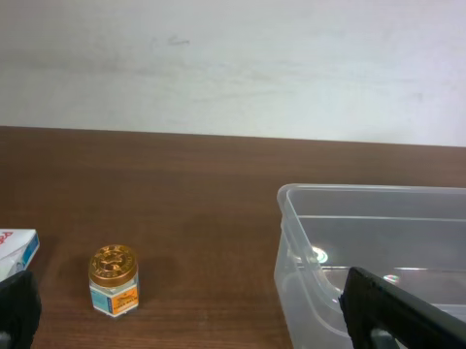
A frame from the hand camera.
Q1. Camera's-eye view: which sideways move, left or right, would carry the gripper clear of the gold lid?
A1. Right.

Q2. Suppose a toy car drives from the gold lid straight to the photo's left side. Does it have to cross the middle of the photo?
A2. No.

